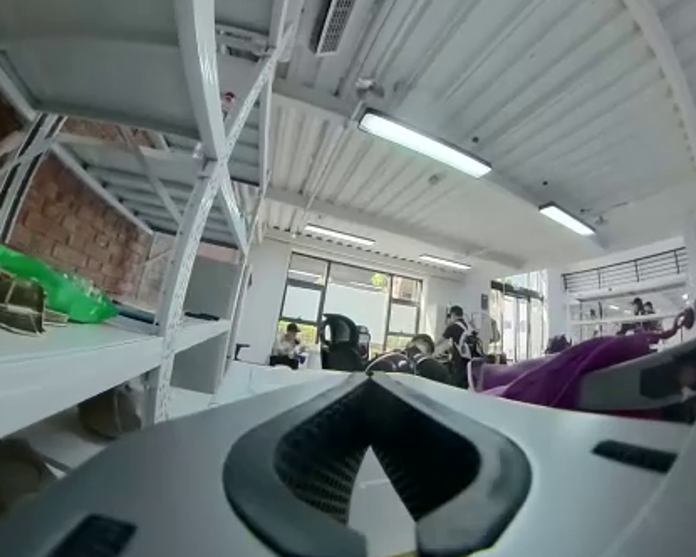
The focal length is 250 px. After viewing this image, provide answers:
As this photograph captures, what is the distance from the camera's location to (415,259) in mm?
4739

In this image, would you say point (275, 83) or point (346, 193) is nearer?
point (275, 83)

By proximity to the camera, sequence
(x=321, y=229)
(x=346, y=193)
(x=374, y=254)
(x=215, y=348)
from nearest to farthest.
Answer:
(x=215, y=348), (x=346, y=193), (x=321, y=229), (x=374, y=254)

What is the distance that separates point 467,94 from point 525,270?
3632 mm

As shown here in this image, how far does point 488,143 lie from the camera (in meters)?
2.02

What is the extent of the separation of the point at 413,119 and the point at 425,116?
11.2 cm

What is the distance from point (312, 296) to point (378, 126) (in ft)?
11.93

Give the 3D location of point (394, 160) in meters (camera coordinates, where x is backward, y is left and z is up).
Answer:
(-2.611, -0.519, 1.324)

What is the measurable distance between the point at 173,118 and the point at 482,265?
4.95 meters

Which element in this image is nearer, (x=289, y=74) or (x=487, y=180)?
(x=289, y=74)

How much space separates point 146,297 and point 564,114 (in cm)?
360.5

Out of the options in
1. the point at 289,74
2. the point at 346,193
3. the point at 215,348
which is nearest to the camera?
the point at 289,74

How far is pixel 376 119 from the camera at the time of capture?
5.137ft

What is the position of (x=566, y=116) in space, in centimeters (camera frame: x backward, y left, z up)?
(-144.9, -185.0, 134.6)

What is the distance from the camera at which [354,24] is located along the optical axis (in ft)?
3.93

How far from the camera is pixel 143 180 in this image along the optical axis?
2.340 feet

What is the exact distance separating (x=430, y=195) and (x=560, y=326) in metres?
3.36

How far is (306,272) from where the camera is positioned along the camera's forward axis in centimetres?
486.3

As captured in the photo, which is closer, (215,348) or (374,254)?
(215,348)

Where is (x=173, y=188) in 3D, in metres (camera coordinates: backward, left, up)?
(-0.738, 0.595, 0.290)

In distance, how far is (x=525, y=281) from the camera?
13.531 feet

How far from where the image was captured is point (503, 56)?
1169 mm

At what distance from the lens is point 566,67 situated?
106.1cm
